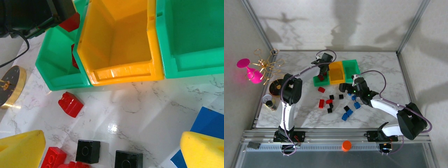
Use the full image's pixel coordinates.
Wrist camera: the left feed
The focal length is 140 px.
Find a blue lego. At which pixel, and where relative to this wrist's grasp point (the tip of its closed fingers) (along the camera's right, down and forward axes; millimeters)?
(206, 122), offset (94, 1, 43)

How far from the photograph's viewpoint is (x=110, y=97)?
0.25 meters

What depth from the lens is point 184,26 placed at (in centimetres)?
22.0

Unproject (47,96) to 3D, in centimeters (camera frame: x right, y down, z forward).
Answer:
(-16.6, 2.9, 35.4)

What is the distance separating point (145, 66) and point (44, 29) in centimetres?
15.3

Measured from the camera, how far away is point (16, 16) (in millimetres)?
162

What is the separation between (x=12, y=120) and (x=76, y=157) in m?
0.30

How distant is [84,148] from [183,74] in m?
0.18

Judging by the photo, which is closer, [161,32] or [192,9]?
[161,32]

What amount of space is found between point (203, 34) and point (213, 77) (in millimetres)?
69

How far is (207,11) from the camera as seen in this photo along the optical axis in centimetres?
20.9

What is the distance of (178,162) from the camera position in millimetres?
126

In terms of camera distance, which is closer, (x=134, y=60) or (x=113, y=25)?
(x=134, y=60)

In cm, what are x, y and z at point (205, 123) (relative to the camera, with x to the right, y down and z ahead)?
(9.4, 3.9, 13.6)

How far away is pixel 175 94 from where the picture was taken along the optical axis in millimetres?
193

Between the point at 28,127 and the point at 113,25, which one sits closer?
the point at 113,25

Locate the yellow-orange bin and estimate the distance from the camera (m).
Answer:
[119, 75], 0.211 m

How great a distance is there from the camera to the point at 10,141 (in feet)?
0.24

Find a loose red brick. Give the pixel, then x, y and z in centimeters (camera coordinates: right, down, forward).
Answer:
[71,104], at (-8.0, 3.7, 26.9)

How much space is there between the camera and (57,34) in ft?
1.05
